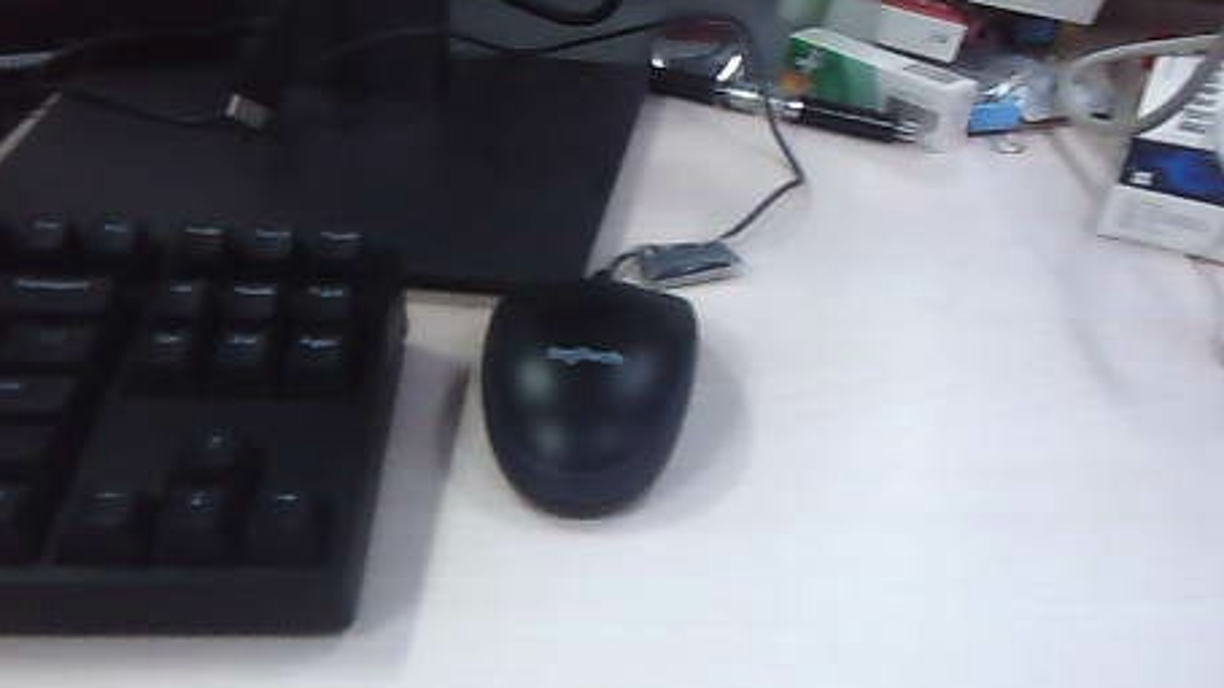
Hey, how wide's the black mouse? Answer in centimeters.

5.8

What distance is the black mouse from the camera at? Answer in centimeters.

32.7

